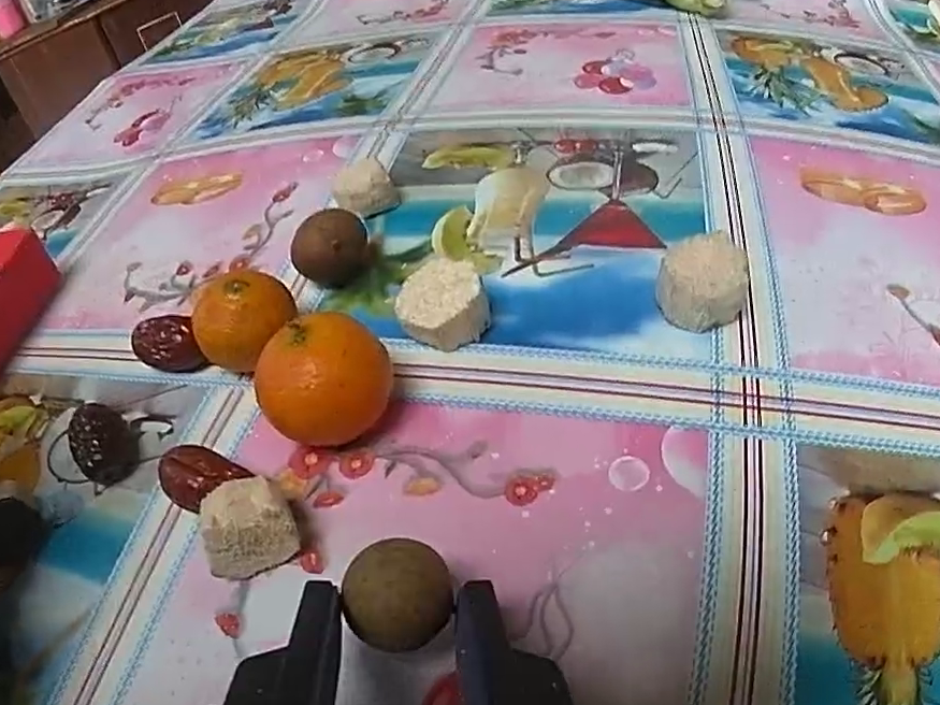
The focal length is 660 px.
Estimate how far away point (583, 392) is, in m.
0.17
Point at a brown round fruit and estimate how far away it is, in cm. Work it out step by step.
Position in the image: (398, 589)
Opposite edges: (397, 538), (397, 652)
Span in pixels = 652 - 538 = 114 px
Real span ≈ 2.2 cm
Depth = focal length * real span / span in pixels = 660 * 2.2 / 114 = 12.7 cm
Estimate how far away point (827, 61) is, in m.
0.26
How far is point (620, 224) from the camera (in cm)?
20.2
